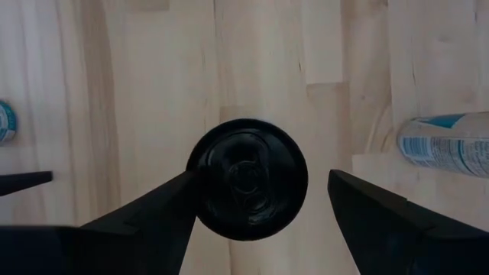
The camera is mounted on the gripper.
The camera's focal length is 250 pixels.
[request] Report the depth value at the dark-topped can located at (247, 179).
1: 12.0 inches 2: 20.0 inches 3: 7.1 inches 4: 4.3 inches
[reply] 4
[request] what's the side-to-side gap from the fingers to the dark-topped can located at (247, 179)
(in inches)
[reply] left: 0.4 inches
